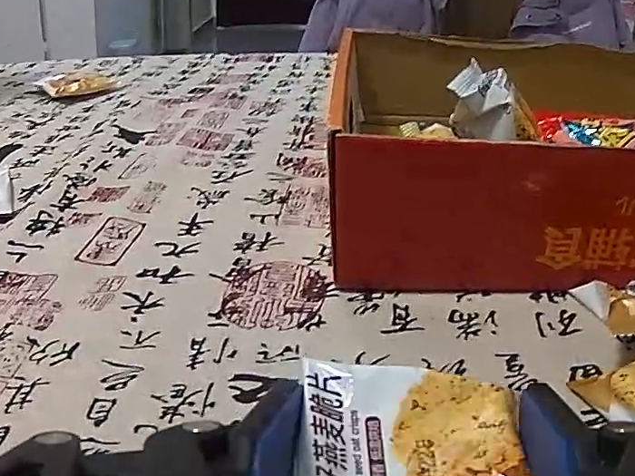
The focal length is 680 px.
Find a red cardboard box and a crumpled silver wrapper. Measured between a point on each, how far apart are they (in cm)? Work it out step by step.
Red cardboard box: at (603, 227), depth: about 28.5 cm
Crumpled silver wrapper: at (485, 100), depth: about 30.7 cm
Offset across the image: about 7.6 cm
Depth offset = 30.7 - 28.5 = 2.2 cm
Total distance = sqrt(offset across the image^2 + depth offset^2) = sqrt(7.6^2 + 2.2^2) = 7.9 cm
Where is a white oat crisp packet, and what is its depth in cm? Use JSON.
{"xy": [422, 471], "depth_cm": 13.1}
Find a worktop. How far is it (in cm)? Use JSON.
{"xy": [104, 281], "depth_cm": 28.5}
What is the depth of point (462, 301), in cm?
29.1
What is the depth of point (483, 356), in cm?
25.9
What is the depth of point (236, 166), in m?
0.414
